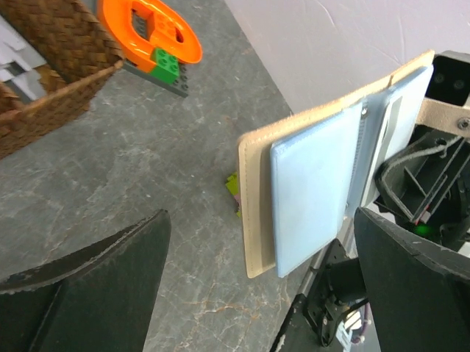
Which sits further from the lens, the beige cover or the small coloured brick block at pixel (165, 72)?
small coloured brick block
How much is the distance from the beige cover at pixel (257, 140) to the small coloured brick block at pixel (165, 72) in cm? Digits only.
31.1
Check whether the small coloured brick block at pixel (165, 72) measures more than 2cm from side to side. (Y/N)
Y
